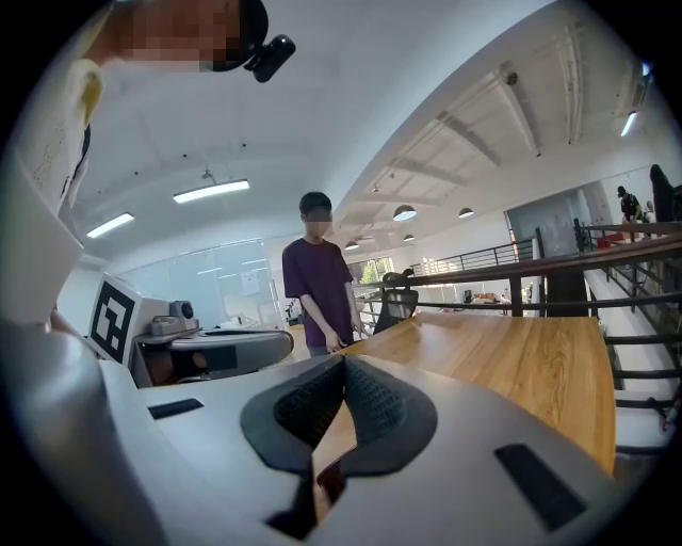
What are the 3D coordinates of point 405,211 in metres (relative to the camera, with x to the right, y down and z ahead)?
(1.388, -1.412, 3.341)

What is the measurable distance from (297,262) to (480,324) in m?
1.072

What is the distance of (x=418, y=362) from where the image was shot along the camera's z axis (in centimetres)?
55.4

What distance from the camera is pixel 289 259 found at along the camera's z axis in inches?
37.68

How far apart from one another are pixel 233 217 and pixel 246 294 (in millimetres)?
1833

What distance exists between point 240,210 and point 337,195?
2429 mm

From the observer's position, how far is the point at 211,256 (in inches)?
120.92

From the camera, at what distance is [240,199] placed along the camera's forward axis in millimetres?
2997

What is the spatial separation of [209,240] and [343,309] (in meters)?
3.724

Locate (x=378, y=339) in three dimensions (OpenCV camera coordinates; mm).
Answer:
(199, 366, 861)

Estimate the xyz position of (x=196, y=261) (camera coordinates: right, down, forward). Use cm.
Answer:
(-333.1, -29.5, 291.2)

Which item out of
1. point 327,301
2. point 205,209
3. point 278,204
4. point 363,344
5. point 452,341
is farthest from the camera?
point 278,204

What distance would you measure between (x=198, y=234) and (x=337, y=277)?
149.35 inches

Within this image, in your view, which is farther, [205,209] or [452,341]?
[205,209]

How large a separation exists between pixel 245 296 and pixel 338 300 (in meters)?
3.097

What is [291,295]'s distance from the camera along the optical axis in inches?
36.51

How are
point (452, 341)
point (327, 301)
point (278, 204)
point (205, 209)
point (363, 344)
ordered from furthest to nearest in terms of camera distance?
1. point (278, 204)
2. point (205, 209)
3. point (327, 301)
4. point (363, 344)
5. point (452, 341)

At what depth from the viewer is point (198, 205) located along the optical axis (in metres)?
2.527

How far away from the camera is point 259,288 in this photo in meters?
3.421

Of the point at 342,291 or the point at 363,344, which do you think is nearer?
the point at 363,344

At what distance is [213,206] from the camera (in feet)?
9.059

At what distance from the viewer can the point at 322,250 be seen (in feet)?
3.490

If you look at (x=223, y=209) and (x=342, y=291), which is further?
(x=223, y=209)
